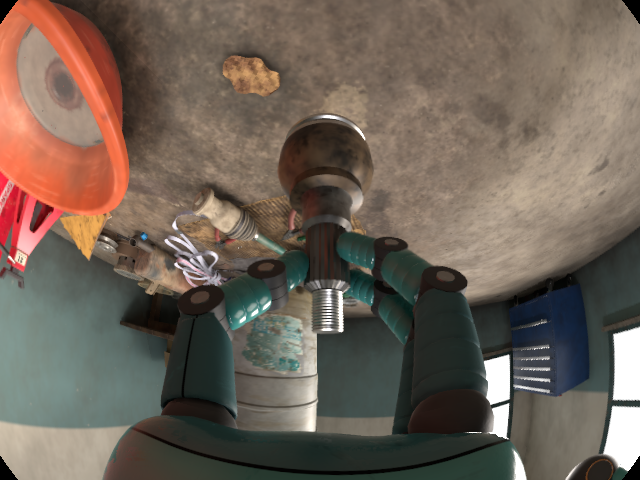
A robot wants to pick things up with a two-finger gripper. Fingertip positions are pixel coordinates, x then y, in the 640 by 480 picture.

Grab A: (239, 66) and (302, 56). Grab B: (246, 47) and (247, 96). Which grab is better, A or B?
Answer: B

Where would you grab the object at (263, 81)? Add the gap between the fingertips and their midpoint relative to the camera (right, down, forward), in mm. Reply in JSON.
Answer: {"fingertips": [[246, 98], [252, 44]], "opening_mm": 85, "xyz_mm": [-91, -215, 236]}

